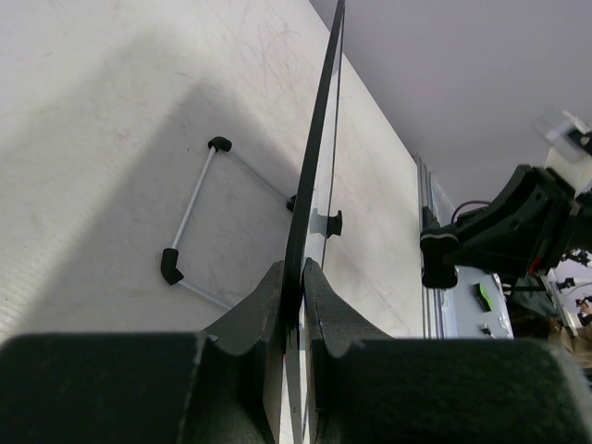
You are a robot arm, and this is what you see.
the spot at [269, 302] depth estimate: 0.10 m
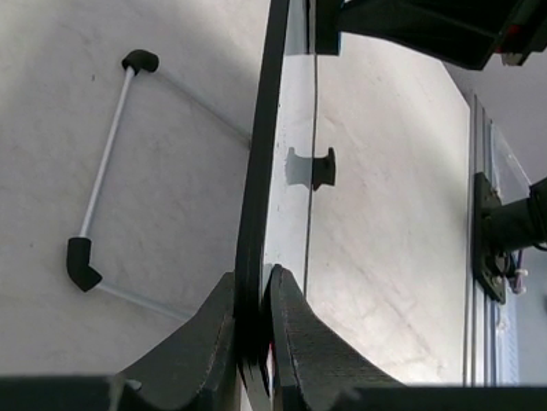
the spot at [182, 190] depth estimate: 0.32 m
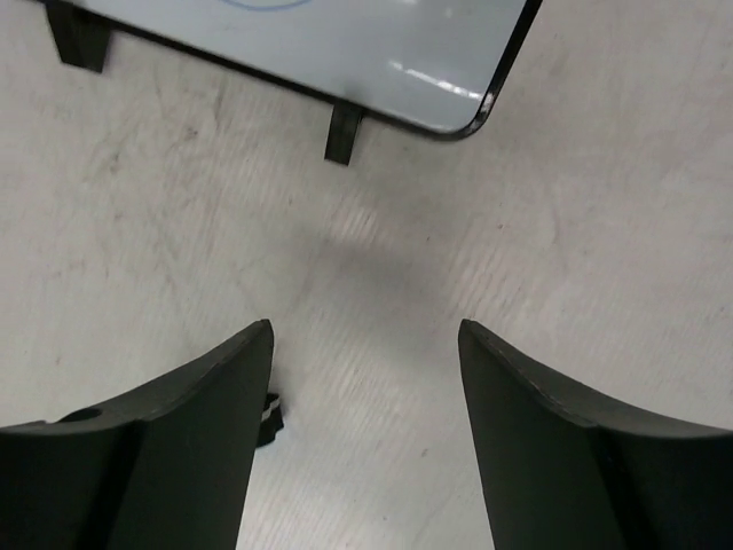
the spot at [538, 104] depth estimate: 0.24 m
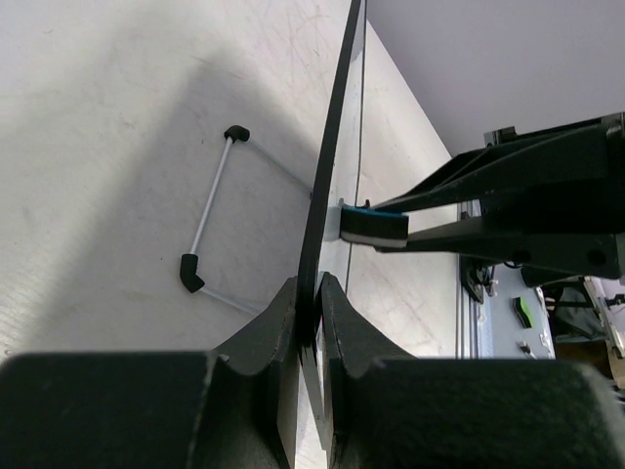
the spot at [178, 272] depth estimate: 0.25 m
